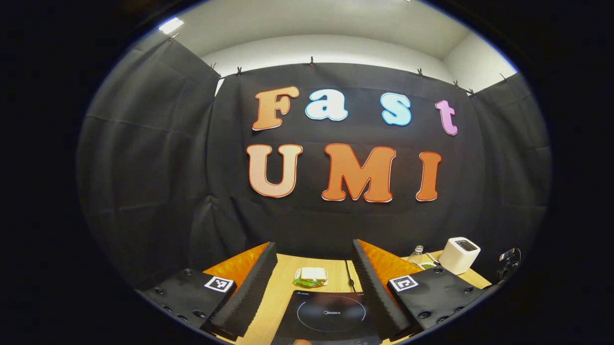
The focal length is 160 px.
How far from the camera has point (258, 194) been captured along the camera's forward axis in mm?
826

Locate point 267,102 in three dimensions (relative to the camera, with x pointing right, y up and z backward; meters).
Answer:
(-0.243, 0.480, -0.858)

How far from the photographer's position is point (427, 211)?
64.1 cm

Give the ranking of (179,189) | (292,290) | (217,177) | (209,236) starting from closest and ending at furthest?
(292,290)
(179,189)
(209,236)
(217,177)

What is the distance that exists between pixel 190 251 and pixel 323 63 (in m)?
1.504

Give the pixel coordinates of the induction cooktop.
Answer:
[330,317]

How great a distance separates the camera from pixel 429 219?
0.635 metres

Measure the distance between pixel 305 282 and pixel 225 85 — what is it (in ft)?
4.743

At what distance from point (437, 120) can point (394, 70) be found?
1.523 ft

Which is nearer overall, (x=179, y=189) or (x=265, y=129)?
(x=179, y=189)

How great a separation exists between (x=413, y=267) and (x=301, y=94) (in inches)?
37.75

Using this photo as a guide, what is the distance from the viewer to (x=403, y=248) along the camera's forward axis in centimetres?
67.8

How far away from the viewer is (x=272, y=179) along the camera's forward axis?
0.807m

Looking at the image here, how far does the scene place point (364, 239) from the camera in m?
0.733

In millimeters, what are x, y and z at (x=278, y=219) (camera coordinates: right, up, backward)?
(-152, -285, -807)

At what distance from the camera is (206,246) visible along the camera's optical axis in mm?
651

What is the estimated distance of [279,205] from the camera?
0.803m

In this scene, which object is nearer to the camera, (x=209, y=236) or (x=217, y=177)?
(x=209, y=236)
